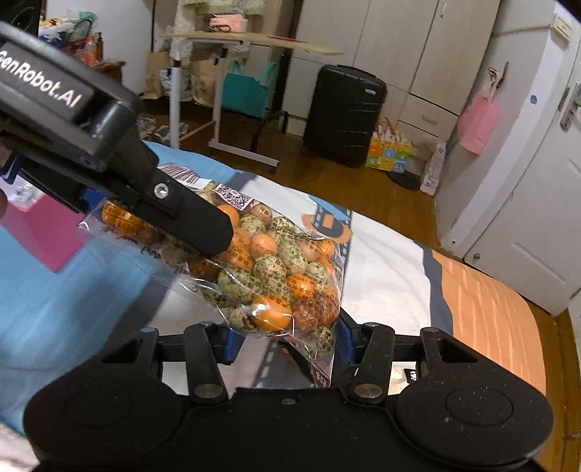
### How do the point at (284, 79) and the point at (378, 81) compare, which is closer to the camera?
point at (378, 81)

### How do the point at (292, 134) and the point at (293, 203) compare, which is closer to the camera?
point at (293, 203)

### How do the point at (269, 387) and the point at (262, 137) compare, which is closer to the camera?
point at (269, 387)

